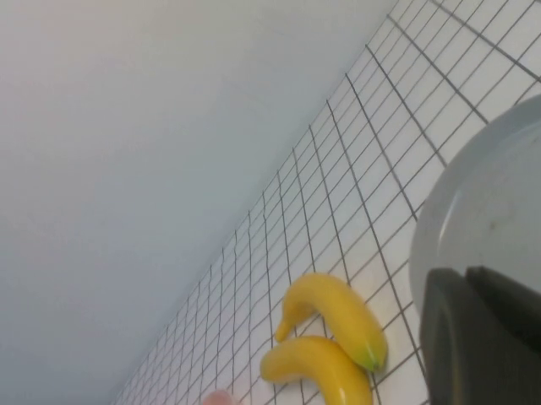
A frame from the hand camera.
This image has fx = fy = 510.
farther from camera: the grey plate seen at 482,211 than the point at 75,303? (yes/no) no
